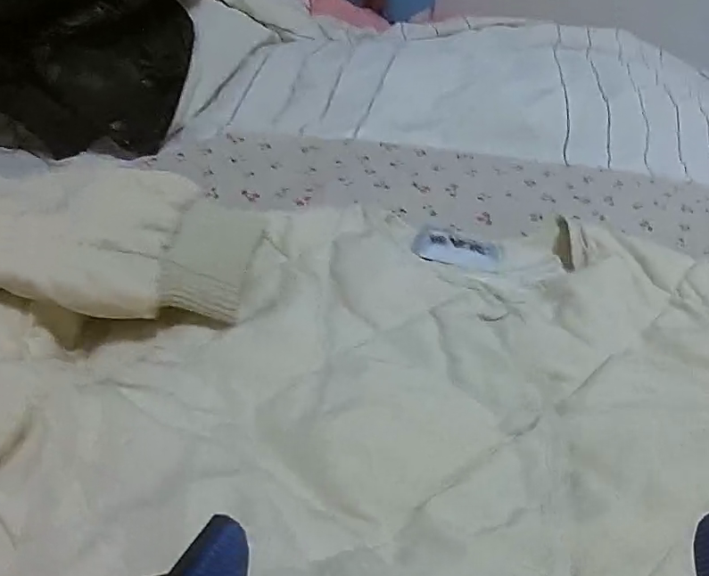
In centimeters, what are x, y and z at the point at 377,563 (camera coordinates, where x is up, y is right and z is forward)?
(-10.2, 0.6, 18.7)

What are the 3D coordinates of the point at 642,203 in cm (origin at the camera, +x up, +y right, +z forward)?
(9.5, 29.2, 51.0)

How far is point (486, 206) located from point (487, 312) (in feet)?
0.55

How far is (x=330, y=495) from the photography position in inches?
8.50

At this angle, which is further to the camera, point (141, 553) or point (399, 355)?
point (399, 355)

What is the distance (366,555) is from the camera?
0.625ft

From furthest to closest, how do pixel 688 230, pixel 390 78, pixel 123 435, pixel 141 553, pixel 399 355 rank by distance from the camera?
pixel 390 78
pixel 688 230
pixel 399 355
pixel 123 435
pixel 141 553

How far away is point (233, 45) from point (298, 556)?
684 millimetres

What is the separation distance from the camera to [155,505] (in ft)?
0.67

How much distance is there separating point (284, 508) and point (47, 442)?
0.416 ft

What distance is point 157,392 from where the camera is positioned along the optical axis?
10.25 inches

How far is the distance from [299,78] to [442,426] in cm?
54.9

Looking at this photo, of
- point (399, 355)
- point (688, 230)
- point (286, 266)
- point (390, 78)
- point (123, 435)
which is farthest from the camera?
point (390, 78)

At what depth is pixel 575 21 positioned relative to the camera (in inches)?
35.46

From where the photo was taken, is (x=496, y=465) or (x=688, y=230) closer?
(x=496, y=465)

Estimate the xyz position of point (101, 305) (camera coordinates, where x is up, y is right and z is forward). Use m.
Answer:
(-0.005, -0.136, 0.271)

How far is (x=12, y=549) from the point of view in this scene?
0.19 metres

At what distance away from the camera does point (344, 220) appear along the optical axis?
424 mm

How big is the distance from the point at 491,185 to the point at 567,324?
21.6 cm

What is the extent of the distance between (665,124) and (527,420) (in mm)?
568

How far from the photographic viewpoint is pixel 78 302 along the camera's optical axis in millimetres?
265

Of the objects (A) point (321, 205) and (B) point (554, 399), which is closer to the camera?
(B) point (554, 399)

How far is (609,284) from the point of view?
1.252 feet
